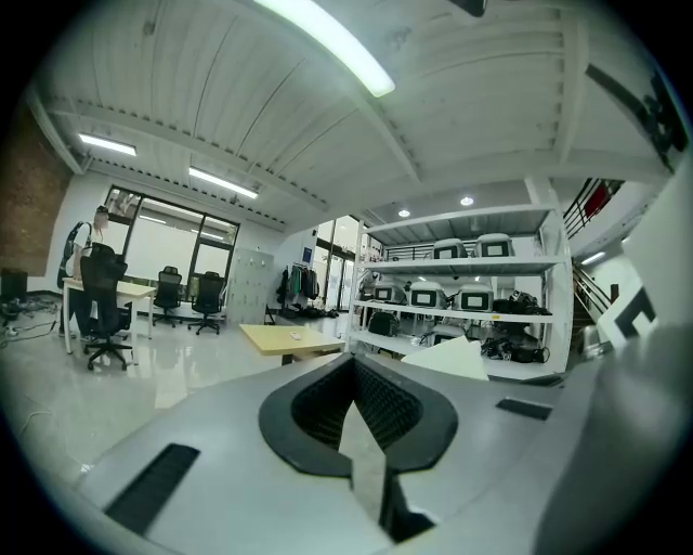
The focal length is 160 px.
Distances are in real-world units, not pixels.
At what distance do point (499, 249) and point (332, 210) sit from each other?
281.1 cm

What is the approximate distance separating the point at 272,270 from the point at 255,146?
3.074 metres

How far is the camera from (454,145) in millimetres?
1370

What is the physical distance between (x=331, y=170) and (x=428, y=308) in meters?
2.245

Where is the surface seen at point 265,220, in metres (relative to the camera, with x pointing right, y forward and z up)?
(-2.236, 3.928, 1.454)

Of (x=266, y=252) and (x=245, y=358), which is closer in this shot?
(x=245, y=358)

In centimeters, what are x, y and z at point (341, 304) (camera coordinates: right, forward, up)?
(-35.0, 657.1, -117.0)

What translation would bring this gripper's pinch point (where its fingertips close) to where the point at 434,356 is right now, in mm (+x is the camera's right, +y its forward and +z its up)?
(74, 29, -25)

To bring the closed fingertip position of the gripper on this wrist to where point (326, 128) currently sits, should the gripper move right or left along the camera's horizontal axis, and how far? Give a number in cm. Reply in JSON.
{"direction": "left", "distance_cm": 27.4}

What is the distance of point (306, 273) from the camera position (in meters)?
4.527

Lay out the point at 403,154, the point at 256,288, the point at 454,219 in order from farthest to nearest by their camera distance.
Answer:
the point at 256,288 → the point at 403,154 → the point at 454,219

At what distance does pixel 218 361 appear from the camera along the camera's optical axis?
1.644 m

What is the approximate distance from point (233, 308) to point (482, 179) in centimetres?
485.3

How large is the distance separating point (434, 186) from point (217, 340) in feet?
13.386

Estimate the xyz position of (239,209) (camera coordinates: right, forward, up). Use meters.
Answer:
(-2.701, 3.396, 1.609)

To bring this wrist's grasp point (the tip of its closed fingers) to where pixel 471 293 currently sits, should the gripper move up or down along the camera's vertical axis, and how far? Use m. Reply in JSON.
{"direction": "down", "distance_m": 0.096}

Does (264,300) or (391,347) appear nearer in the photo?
(391,347)

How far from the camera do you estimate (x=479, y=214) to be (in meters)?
1.085

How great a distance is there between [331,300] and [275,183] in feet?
15.232

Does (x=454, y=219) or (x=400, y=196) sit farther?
(x=400, y=196)

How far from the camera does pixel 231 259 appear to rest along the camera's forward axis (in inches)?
141.68

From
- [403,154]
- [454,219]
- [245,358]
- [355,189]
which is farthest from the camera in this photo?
[355,189]

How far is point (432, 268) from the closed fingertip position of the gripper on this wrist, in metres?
1.529

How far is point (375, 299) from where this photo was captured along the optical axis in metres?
1.843

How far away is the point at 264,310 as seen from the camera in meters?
3.624

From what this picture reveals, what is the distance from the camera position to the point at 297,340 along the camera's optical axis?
0.970 m

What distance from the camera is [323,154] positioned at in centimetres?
187.1
